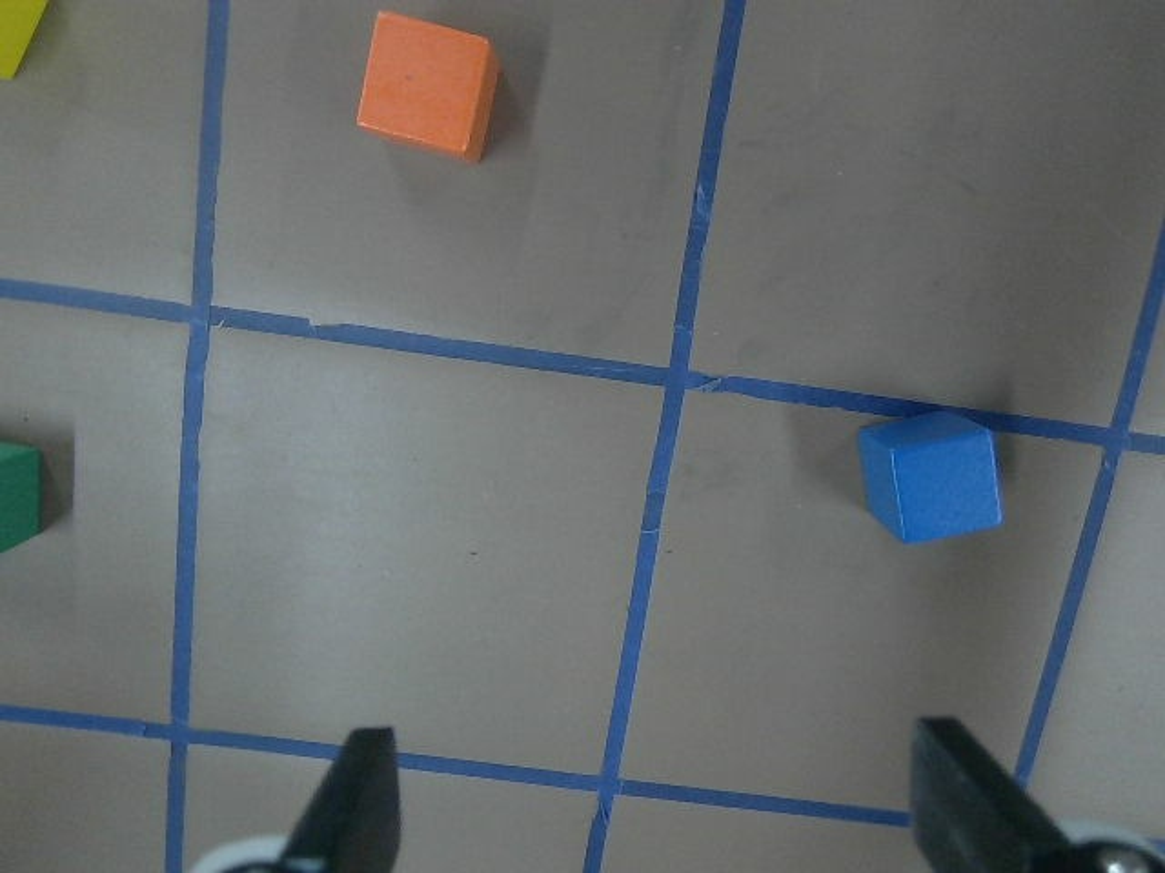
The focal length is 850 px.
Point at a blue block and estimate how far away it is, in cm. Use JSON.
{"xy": [929, 464], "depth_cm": 39.9}
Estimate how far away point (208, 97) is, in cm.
41.0
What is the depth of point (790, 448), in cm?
44.9
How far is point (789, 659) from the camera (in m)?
0.474
